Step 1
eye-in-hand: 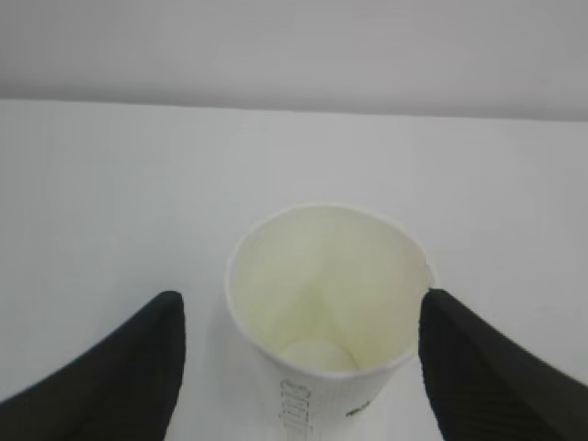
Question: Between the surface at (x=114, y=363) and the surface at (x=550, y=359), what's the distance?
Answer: about 30.4 cm

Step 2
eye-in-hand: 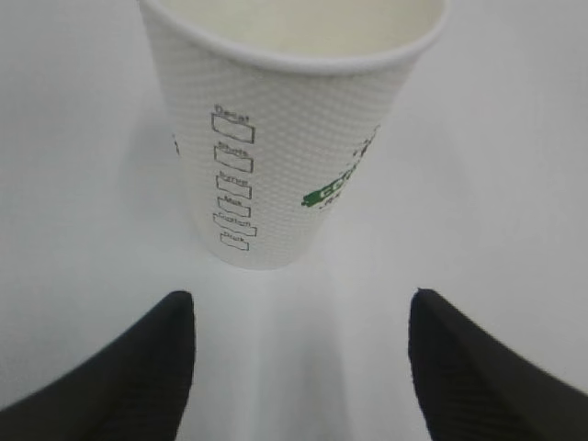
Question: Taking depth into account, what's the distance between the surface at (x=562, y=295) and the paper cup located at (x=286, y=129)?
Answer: about 16.9 cm

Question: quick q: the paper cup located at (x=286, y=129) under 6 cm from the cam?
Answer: no

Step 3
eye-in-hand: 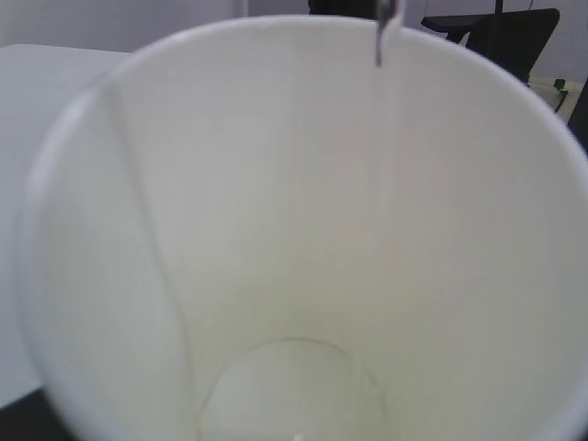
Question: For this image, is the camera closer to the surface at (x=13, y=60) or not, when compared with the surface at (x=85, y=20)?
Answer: yes

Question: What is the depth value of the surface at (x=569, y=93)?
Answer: about 210.8 cm

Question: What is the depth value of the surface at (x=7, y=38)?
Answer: about 63.4 cm

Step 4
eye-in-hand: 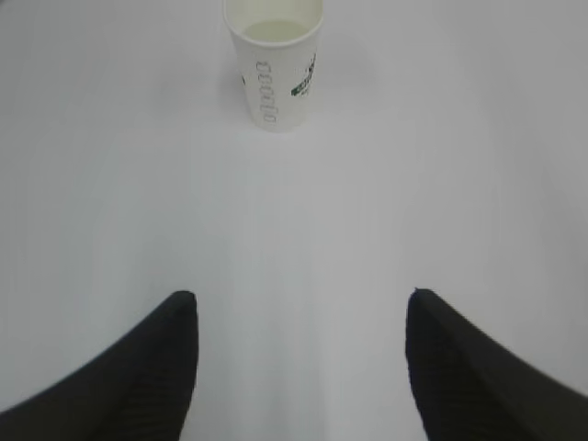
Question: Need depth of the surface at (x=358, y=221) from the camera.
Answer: about 39.6 cm

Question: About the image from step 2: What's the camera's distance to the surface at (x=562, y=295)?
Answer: about 21.5 cm

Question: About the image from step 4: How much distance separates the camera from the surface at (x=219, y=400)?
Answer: about 31.6 cm

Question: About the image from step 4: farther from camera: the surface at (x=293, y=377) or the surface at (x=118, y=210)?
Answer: the surface at (x=118, y=210)

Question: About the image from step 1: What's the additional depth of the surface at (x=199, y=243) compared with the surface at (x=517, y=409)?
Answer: about 29.1 cm

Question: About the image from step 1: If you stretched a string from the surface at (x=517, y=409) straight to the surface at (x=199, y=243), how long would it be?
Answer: about 31.1 cm

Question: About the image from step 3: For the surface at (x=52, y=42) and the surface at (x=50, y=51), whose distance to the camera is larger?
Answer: the surface at (x=52, y=42)

